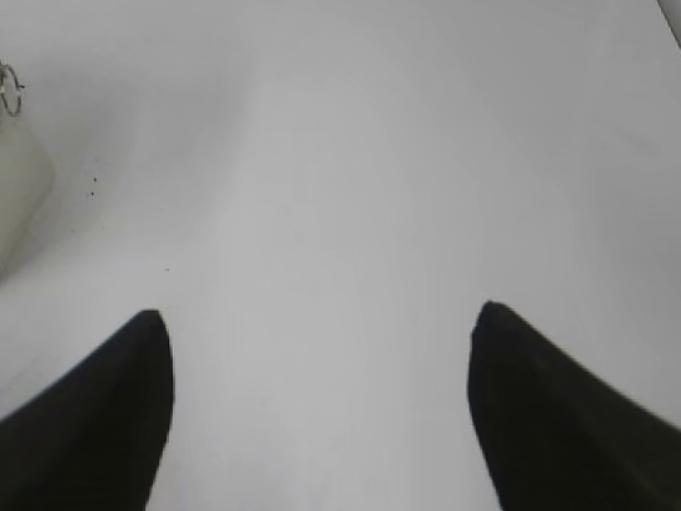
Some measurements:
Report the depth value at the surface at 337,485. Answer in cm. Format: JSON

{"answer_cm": 31.2}

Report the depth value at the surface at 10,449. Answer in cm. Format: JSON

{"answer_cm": 7.5}

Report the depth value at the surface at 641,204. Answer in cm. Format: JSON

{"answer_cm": 41.1}

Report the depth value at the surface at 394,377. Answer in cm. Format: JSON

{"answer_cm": 34.3}

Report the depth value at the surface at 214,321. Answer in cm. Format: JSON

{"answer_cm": 35.9}

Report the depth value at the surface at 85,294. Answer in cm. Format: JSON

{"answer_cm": 36.6}

